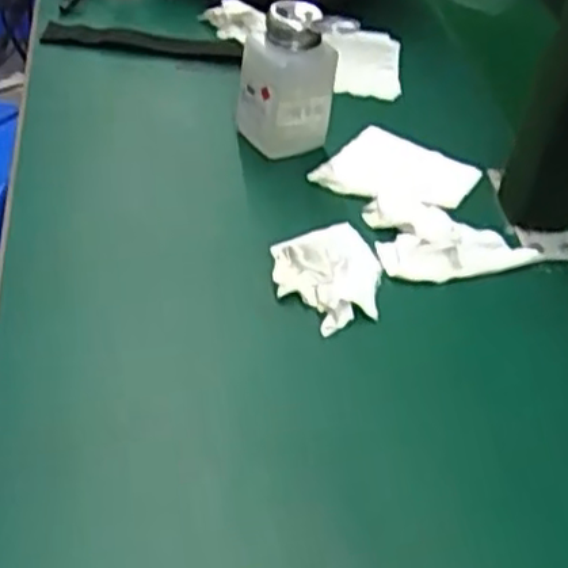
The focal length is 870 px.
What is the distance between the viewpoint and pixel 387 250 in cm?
57.6

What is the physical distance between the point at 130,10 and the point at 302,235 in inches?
13.95

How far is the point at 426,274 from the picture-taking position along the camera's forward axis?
1.849ft

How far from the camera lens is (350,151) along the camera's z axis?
25.94 inches

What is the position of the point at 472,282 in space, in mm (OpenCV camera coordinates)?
(122, -1, 568)

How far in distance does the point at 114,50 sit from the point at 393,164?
26.6 cm

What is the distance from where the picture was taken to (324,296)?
1.743 feet

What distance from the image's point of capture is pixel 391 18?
0.83m

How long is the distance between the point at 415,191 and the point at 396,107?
0.420ft

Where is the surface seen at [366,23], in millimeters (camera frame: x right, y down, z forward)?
(77, -242, 810)

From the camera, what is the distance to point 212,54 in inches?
29.36

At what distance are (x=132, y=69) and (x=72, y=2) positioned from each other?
0.12 meters

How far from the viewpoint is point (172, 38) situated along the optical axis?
0.76 meters

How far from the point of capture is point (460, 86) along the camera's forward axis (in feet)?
2.66

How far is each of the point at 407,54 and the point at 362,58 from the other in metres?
0.06

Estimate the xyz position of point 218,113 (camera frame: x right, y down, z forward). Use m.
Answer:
(-0.050, -0.132, 0.668)

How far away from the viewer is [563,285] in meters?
0.58
